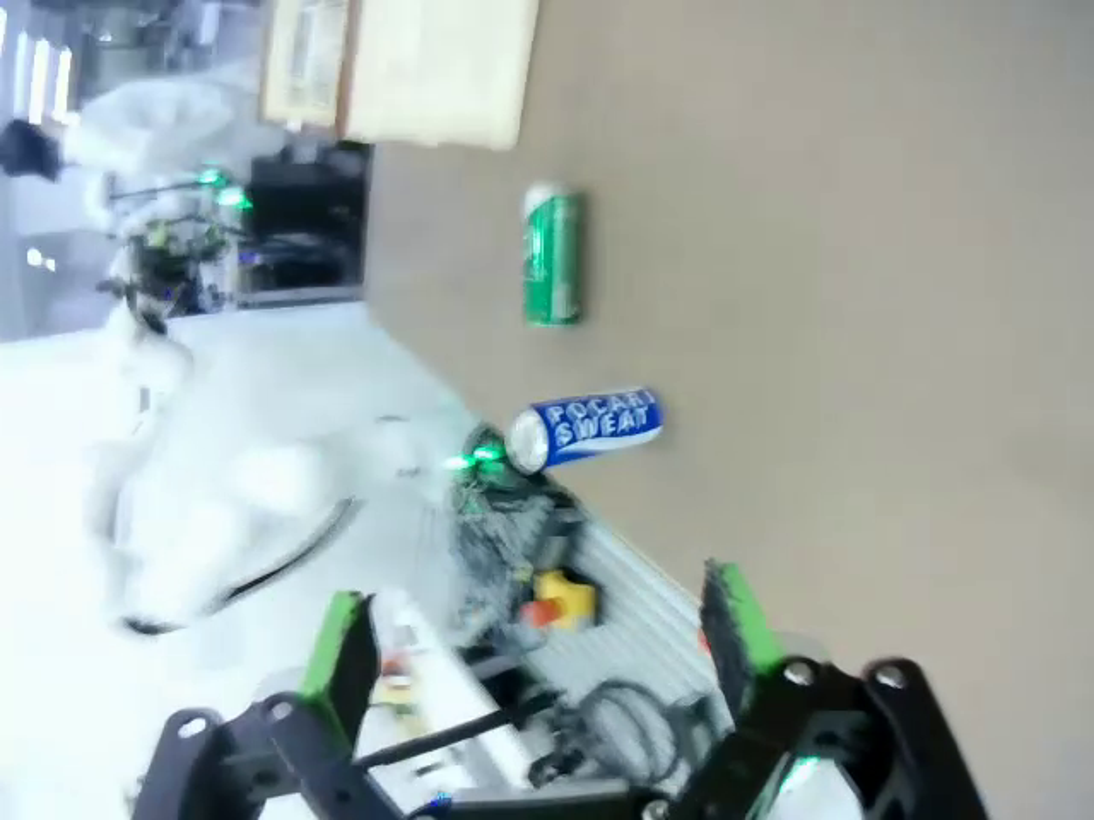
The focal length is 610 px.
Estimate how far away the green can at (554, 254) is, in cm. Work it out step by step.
Physical size ≈ 4.8 cm
Edge pixels: (525, 254), (577, 255)
Apparent size = √((577 − 525)² + (255 − 254)²) = 52 px
Distance from the camera = focal length × physical size ÷ apparent size = 610 × 4.8 ÷ 52 = 56.3 cm
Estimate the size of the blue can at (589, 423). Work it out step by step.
Physical size ≈ 14.1 cm
Edge pixels: (506, 445), (660, 405)
Apparent size = √((660 − 506)² + (445 − 405)²) = 159 px
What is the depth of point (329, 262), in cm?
319.7
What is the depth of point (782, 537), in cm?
45.4
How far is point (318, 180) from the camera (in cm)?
278.3
